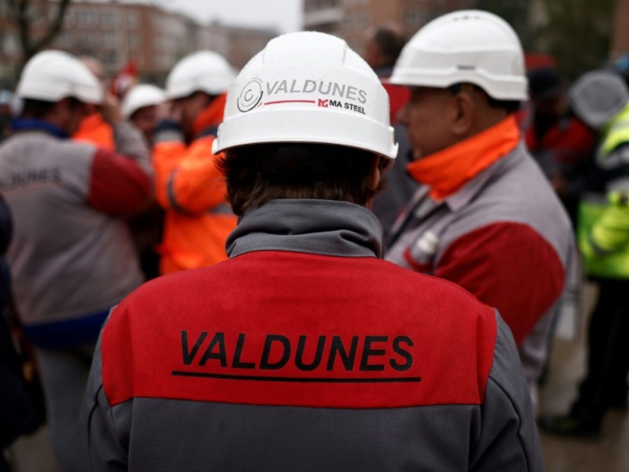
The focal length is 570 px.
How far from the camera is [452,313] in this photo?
1123mm

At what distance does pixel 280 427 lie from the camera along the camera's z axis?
1.05 m

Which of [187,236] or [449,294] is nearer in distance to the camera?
[449,294]

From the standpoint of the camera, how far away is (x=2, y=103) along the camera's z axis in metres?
9.00

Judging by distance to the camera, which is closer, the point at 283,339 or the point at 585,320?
the point at 283,339

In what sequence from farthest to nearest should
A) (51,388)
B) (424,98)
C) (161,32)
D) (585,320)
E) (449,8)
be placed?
(161,32) → (449,8) → (585,320) → (51,388) → (424,98)

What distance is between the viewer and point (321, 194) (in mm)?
1221

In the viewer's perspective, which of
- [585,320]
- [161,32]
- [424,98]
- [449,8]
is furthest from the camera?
[161,32]

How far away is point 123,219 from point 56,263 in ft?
1.63

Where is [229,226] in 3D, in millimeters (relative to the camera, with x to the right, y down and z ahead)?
(-472, -53, 3163)

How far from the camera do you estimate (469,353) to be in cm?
111

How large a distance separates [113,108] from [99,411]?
8.92ft

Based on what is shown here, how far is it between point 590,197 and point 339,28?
62182 mm

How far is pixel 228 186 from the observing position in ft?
4.46

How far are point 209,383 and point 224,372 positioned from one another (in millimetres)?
35

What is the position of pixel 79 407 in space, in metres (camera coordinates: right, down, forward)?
(-1.30, 0.95, 3.13)

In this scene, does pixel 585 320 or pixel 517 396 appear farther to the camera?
pixel 585 320

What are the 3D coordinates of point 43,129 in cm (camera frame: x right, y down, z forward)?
(-143, -57, 300)

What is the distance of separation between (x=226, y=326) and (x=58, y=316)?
2279 mm

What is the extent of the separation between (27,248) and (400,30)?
2483mm

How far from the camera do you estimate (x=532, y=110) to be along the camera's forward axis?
16.9ft

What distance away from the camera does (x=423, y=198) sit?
2.35m

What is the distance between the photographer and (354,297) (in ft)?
3.59
